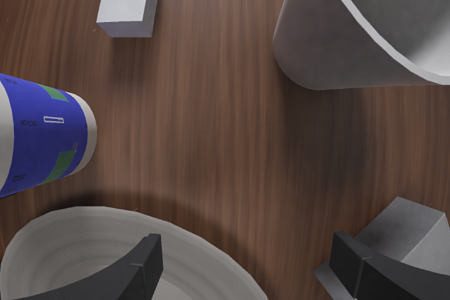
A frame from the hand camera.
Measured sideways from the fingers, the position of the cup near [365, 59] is 1.4 inches right.
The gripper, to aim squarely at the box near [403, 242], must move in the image down.
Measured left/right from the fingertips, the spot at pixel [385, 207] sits 4.6 inches right.
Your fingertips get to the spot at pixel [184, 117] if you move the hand 1.4 inches left, 2.4 inches up and 2.4 inches forward.
